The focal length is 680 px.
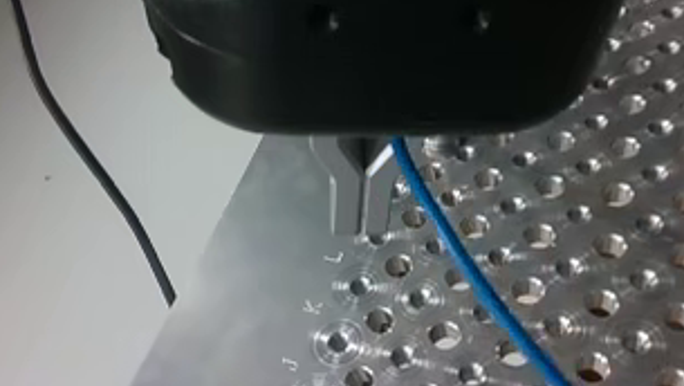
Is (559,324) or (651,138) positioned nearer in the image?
(559,324)

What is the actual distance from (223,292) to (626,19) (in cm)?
18.5

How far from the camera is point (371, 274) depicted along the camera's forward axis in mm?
222

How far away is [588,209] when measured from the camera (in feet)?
0.720

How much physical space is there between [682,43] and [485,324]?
0.440ft

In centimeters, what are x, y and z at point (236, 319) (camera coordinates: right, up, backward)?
(-3.5, -4.2, -22.2)

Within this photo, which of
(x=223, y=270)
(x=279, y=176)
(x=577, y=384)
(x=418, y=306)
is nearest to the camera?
(x=577, y=384)

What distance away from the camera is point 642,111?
240 mm

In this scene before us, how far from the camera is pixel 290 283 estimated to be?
0.227m

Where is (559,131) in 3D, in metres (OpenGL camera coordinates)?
(0.076, 0.022, -0.242)

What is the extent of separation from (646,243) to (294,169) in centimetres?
12.2

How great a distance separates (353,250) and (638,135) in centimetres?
10.3

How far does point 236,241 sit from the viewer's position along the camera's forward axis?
0.243 m

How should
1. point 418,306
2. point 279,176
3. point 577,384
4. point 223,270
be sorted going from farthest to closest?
point 279,176, point 223,270, point 418,306, point 577,384

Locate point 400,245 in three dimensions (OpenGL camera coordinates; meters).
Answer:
(0.019, -0.017, -0.227)

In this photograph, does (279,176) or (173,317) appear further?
(279,176)

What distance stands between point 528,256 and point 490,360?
36mm

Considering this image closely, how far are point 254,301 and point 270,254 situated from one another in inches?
0.73

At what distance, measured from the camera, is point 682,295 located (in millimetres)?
196

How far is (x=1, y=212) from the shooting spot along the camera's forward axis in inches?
44.15

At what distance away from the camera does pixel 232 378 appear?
210 millimetres

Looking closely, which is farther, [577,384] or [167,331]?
[167,331]

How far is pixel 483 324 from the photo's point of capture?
0.203 meters
